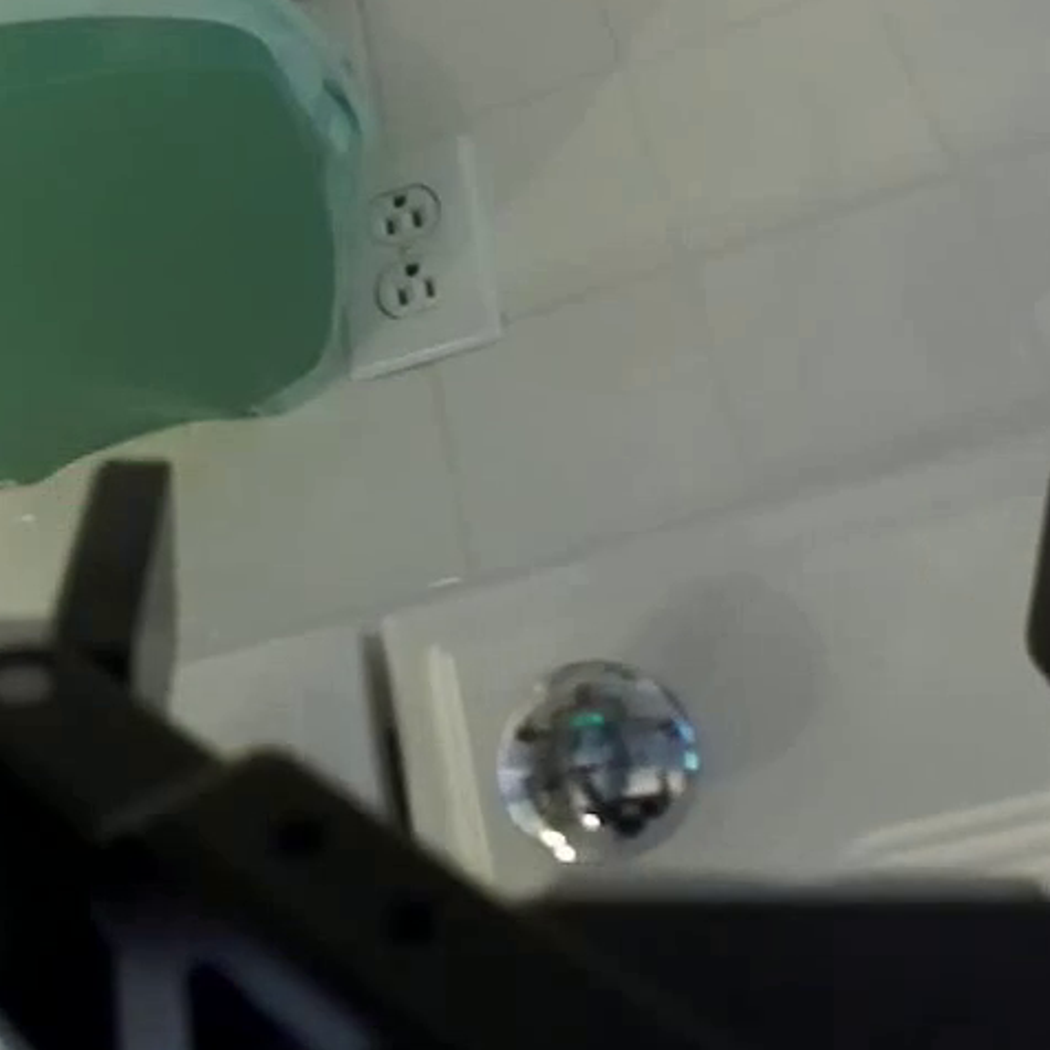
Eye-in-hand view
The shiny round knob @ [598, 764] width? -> 1.1 in
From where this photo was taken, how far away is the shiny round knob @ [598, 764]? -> 9.8 in
